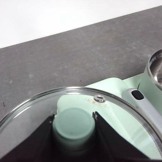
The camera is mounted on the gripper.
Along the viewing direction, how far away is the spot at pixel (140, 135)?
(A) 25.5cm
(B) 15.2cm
(B) 15.2cm
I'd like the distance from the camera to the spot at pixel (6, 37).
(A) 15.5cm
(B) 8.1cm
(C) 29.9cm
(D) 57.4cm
(D) 57.4cm
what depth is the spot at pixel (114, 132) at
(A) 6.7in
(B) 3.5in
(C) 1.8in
(B) 3.5in
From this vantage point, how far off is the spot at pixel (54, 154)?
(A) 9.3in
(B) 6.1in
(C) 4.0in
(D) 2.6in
(C) 4.0in
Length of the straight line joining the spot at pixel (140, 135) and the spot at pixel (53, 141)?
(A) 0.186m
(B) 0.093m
(B) 0.093m
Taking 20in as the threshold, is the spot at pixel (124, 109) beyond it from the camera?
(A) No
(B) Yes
(A) No
